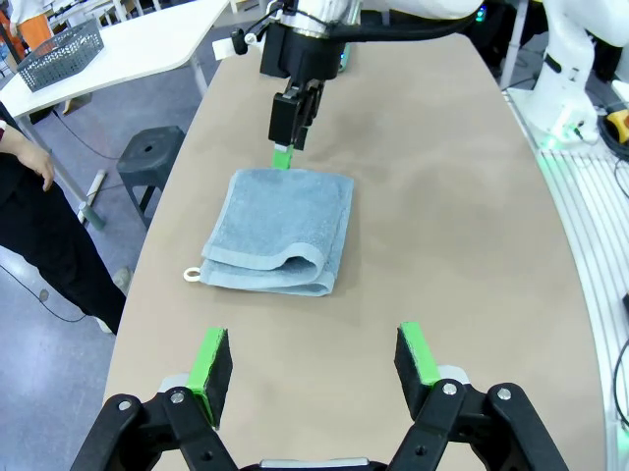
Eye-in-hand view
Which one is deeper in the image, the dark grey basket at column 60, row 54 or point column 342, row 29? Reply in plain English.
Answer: In terms of distance to the camera, between point column 342, row 29 and the dark grey basket at column 60, row 54 the larger belongs to the dark grey basket at column 60, row 54.
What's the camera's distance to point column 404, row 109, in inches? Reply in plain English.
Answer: The z-distance from the camera to point column 404, row 109 is 22.7 in.
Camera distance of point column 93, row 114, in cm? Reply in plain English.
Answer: Point column 93, row 114 is at a depth of 239.7 cm.
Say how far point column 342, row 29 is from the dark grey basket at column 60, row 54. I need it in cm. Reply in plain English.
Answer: The actual distance between point column 342, row 29 and the dark grey basket at column 60, row 54 is close to 127.7 cm.
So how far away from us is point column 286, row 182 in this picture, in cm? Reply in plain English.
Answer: Point column 286, row 182 sits 50.4 cm from the camera.
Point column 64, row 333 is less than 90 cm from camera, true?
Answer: Nope.
